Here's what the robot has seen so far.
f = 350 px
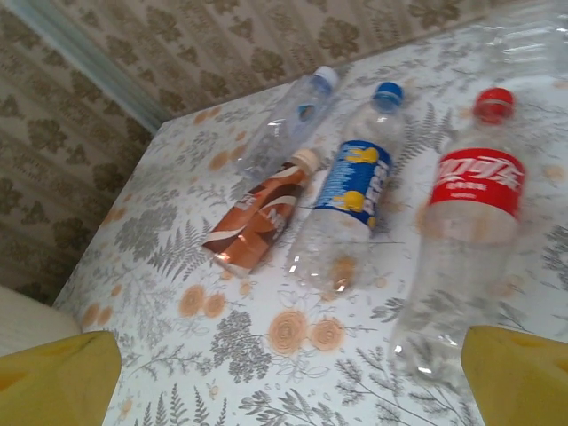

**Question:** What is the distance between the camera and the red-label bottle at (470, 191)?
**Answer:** About 231 millimetres.

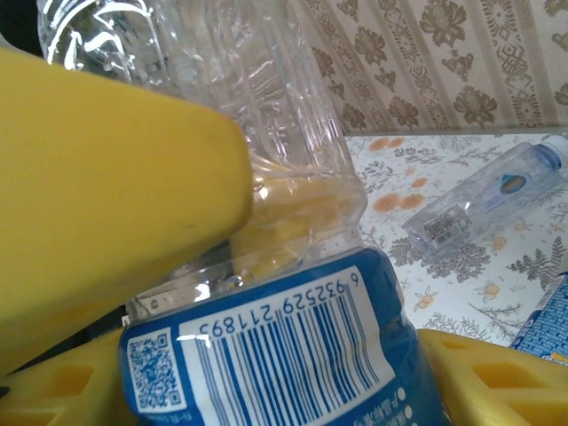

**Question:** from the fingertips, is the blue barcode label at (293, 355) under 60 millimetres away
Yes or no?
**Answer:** Yes.

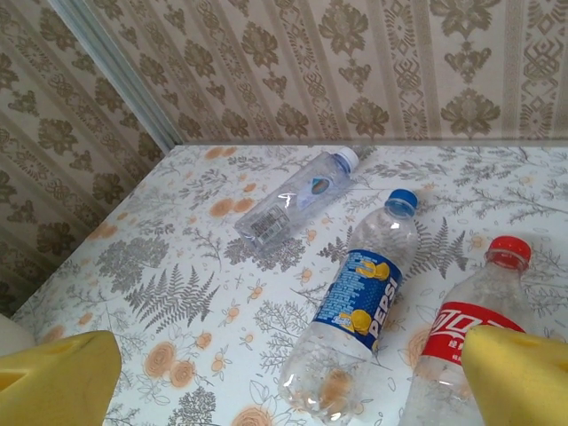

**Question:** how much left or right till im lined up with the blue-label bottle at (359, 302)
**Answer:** Right 60 millimetres.

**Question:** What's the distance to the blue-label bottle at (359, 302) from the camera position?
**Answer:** About 282 millimetres.

